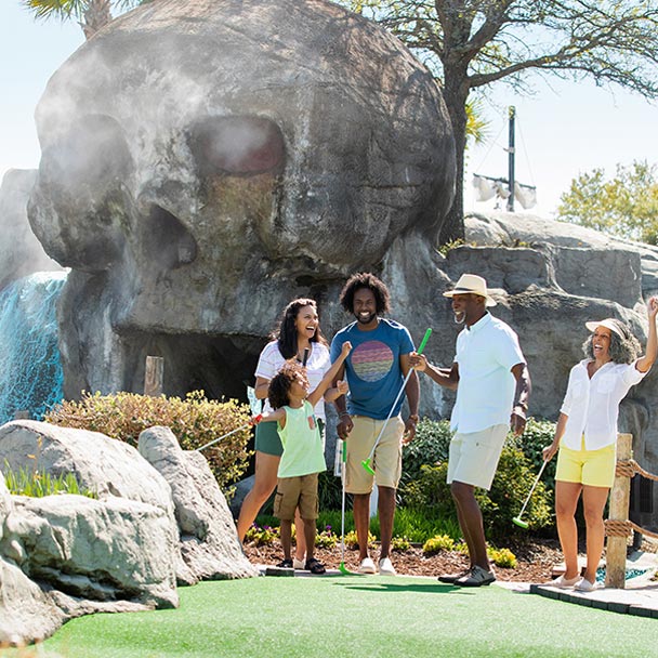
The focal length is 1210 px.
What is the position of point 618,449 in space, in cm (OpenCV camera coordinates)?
(207, 86, 863)

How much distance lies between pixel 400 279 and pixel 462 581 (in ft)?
25.6

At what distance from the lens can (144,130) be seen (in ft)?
48.0

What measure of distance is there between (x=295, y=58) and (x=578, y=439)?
7.57m

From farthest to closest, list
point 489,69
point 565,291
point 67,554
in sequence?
1. point 489,69
2. point 565,291
3. point 67,554

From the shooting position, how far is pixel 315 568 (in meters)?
8.30

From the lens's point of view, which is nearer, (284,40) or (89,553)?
(89,553)

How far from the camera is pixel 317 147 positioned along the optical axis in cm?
1421

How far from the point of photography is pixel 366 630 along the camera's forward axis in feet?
17.9

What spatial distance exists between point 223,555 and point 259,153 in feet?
25.2

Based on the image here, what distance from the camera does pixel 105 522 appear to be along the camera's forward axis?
5754mm

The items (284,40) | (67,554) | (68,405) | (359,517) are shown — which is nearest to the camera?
(67,554)

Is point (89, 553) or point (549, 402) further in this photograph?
point (549, 402)

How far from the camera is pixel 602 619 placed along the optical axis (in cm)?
654

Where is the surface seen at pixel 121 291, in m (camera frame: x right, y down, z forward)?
(-2.73, -0.49, 15.92)

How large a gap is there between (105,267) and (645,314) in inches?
306

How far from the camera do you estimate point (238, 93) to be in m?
14.0

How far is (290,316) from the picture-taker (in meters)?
8.96

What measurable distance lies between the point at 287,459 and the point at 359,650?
3364 mm

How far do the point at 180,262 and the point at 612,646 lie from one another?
10.6 metres

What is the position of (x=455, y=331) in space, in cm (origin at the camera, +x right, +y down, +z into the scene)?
(157, 3, 1506)

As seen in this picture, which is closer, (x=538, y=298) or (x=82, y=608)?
(x=82, y=608)

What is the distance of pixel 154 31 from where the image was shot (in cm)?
1472
